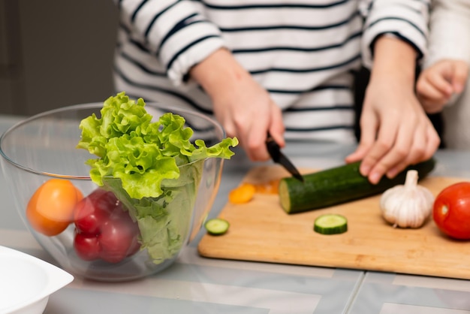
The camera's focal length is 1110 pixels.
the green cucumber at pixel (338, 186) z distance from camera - 5 ft
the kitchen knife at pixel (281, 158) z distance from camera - 5 ft
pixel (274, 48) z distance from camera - 6 ft
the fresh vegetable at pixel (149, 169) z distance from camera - 4 ft
